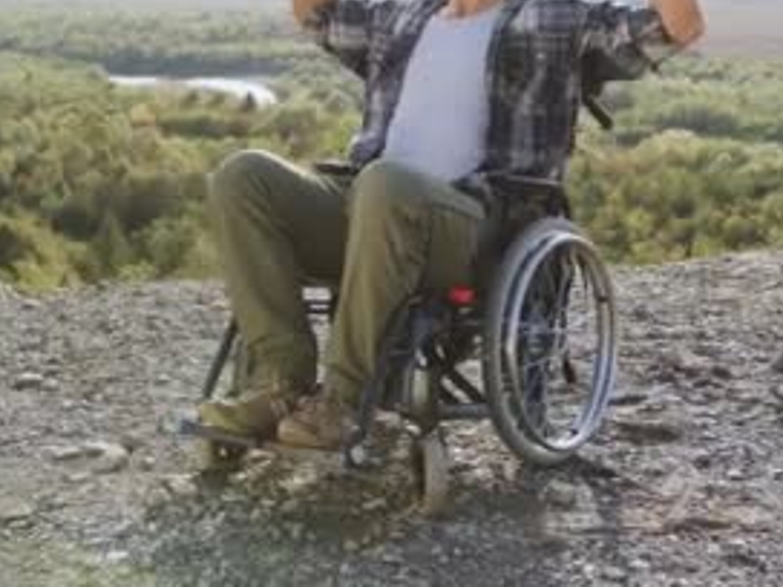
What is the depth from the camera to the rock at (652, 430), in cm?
499.2
